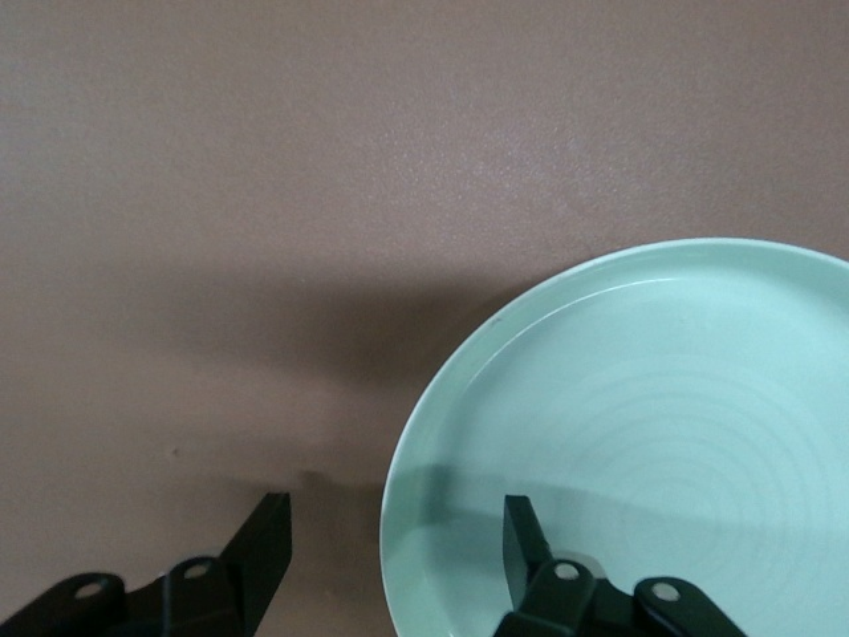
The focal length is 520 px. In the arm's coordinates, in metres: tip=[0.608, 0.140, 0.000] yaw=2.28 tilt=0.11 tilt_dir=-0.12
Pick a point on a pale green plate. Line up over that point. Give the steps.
Pale green plate: at (665, 438)
Where the gripper would land: (396, 518)
Offset right in the picture ≈ 0.085 m
Offset up in the picture ≈ 0.025 m
Picture right, in the arm's axes = (cos(yaw), sin(yaw)) = (cos(2.28), sin(2.28)) = (-0.651, 0.759)
Picture up, in the arm's axes = (-sin(yaw), cos(yaw)) = (-0.759, -0.651)
Move = offset right · picture right + offset up · picture up = 0.085 · (-0.651, 0.759) + 0.025 · (-0.759, -0.651) = (-0.074, 0.048) m
New position = tip + move = (0.608, 0.140) + (-0.074, 0.048) = (0.534, 0.188) m
Length of the move = √((-0.074)² + 0.048²) = 0.088 m
Lined up to begin with (within 0.02 m)? 0.088 ≥ 0.02, so no
